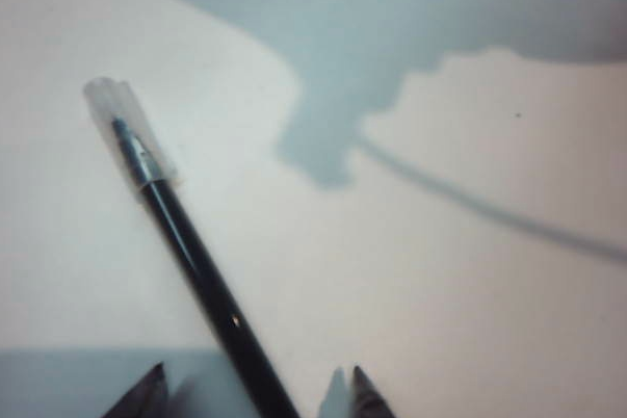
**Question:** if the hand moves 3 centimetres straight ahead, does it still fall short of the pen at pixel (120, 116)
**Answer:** yes

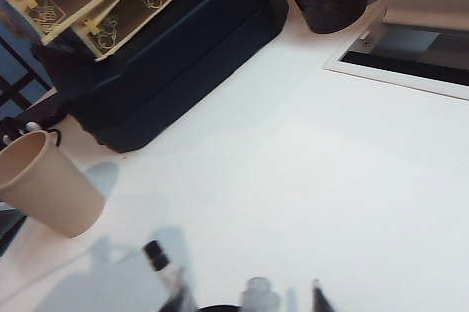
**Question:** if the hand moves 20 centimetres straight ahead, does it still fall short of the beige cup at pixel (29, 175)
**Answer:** yes

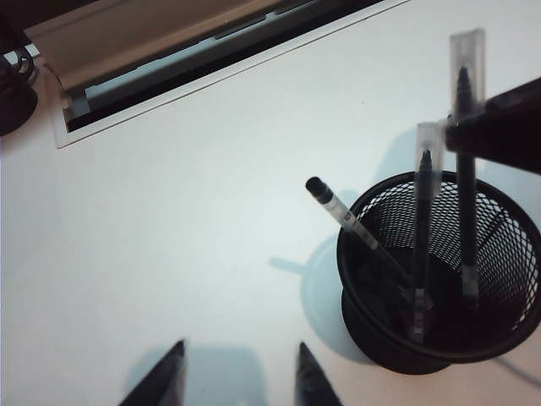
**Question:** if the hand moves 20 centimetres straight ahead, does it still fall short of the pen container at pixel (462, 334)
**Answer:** no

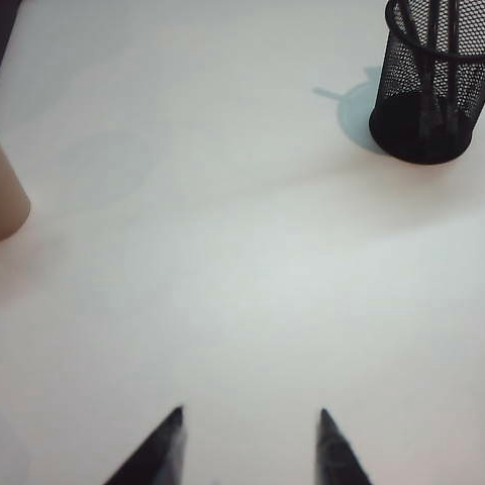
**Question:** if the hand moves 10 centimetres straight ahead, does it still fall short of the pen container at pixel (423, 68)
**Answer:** yes

